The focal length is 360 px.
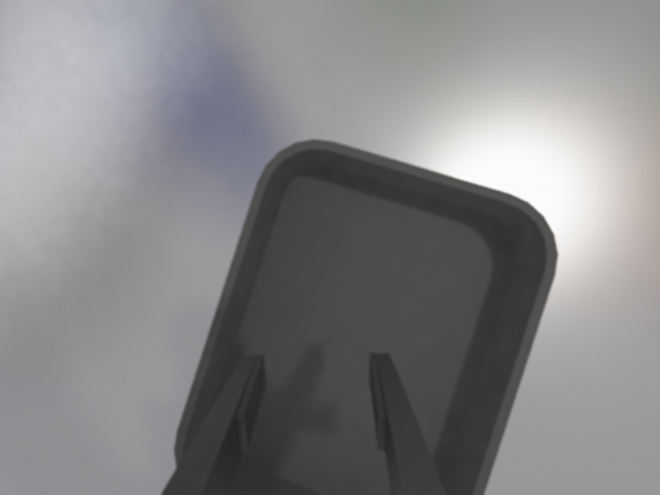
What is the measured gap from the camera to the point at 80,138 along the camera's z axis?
0.279 meters

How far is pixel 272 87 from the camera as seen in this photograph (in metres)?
0.265

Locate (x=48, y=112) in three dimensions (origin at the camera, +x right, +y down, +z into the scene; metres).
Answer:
(-0.219, -0.105, 0.283)

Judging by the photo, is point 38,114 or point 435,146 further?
point 38,114

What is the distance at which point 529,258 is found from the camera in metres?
0.219

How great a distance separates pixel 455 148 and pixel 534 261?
3.56 inches

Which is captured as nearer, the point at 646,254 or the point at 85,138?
the point at 646,254

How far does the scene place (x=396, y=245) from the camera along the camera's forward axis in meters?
0.249

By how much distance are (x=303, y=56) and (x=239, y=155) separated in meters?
0.085

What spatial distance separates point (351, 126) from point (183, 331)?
0.627 feet

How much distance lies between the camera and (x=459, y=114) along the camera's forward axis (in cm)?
25.0

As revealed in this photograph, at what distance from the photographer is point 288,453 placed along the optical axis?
0.826 feet

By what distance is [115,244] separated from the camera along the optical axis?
0.897ft

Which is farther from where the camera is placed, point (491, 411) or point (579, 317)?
point (579, 317)

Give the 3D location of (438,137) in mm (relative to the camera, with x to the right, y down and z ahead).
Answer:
(75, -76, 251)

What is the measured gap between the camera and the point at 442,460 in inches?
9.48

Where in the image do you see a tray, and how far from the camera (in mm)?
(361,290), 250 mm

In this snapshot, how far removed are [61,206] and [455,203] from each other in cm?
29.2
